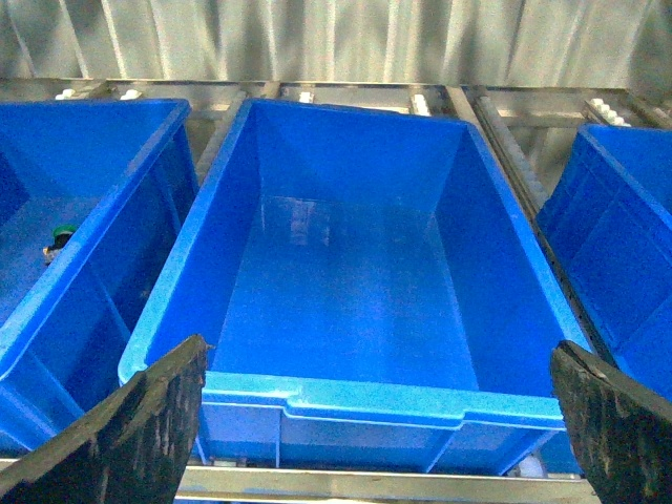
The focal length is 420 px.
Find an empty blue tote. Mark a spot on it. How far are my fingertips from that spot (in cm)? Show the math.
Where the fingertips would meet: at (372, 346), depth ≈ 10.2 cm
Empty blue tote: at (347, 394), depth ≈ 27.7 cm
Ahead = object depth − fingertip depth = 27.7 − 10.2 = 17.5 cm
Right of the fingertips ≈ -0.1 cm
Down from the fingertips ≈ 6.9 cm
Distance = √(ahead² + right² + down²) = √(17.5² + (-0.1)² + 6.9²) = 18.8 cm
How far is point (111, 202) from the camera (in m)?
0.40
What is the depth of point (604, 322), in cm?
51.3
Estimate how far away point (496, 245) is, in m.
0.49
